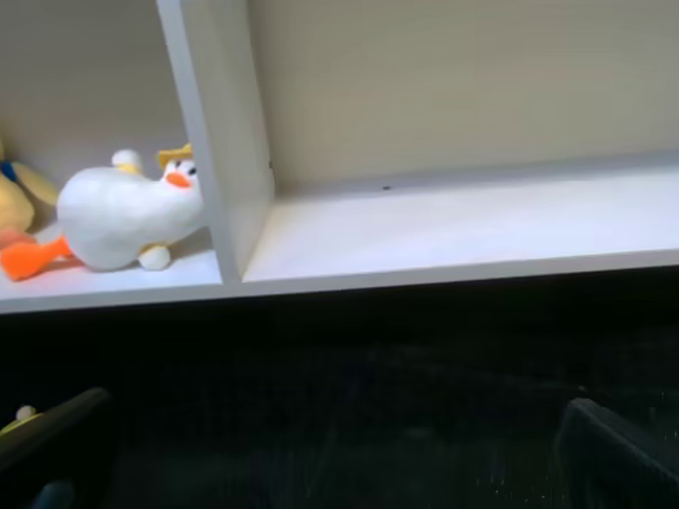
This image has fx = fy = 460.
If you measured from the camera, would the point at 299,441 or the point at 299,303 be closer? The point at 299,441
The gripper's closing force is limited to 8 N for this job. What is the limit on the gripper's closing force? The closing force is limited to 8 N.
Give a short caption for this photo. Plush bird lying on a white shelf
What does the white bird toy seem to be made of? It seems to be made of soft, stuffed fabric.
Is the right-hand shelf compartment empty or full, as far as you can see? Empty in the visible part
